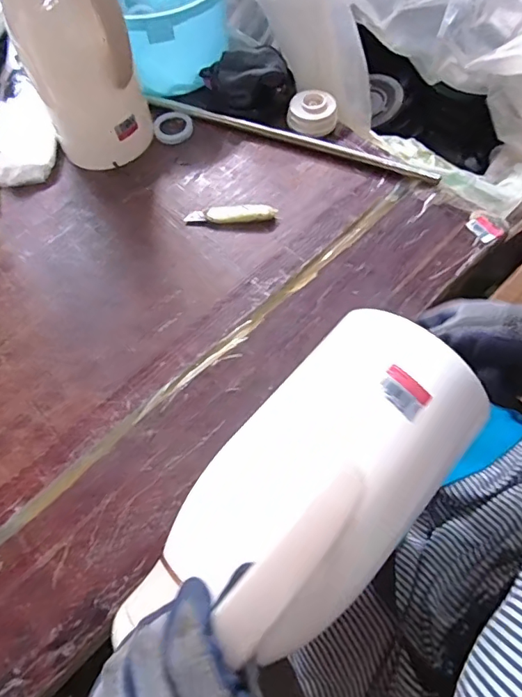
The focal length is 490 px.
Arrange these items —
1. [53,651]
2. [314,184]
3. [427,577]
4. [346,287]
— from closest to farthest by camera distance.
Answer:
[53,651], [427,577], [346,287], [314,184]

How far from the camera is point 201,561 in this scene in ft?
1.028

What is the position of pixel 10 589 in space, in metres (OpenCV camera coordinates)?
(-0.220, 0.210, 0.430)

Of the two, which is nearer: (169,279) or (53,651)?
(53,651)

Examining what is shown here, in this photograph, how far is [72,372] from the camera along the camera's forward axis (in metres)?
0.514

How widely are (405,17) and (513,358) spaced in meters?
0.635

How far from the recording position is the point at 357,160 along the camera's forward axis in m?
0.628

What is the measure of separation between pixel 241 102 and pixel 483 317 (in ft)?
1.519

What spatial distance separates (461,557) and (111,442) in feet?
1.127

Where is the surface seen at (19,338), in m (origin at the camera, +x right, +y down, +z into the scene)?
(-0.272, -0.012, 0.533)

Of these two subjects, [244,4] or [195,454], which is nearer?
[195,454]

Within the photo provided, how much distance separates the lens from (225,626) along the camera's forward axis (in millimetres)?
247

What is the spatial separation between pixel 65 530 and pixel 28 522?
0.121ft

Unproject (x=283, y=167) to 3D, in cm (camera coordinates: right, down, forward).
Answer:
(3.0, -24.1, 63.1)

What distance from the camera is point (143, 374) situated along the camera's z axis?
1.679 ft

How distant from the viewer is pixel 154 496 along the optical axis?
1.517 ft

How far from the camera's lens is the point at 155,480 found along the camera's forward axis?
0.467 m

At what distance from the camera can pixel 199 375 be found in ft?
1.670

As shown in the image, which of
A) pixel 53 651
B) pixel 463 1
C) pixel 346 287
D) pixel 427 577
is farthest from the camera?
pixel 463 1

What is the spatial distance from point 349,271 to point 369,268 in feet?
0.081

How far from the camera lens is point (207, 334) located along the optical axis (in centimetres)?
53.0

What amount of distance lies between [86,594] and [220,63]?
66.2 cm

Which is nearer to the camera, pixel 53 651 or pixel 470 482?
pixel 53 651
